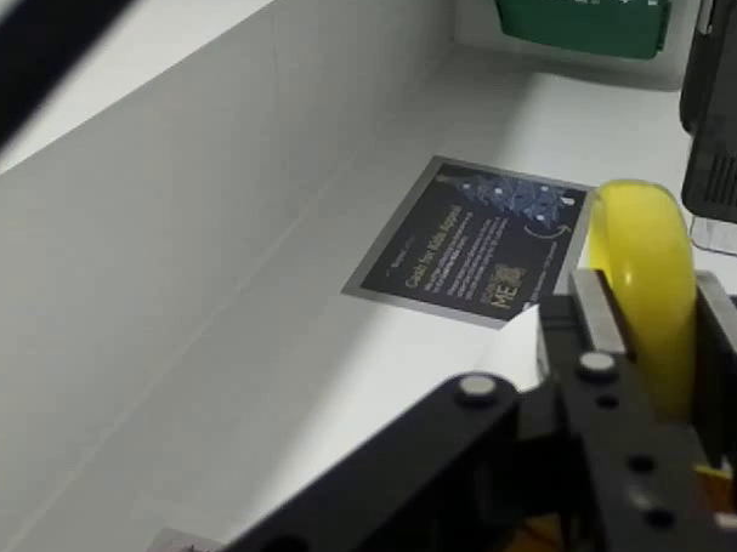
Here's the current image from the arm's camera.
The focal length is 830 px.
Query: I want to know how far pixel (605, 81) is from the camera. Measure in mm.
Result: 1298 millimetres
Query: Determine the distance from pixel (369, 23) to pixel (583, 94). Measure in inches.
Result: 16.1 inches
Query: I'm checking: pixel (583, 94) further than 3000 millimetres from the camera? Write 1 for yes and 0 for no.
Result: 0
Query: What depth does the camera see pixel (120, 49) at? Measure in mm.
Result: 680 millimetres
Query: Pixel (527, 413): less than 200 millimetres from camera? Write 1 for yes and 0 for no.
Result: 1
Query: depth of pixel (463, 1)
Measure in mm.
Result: 1350 millimetres
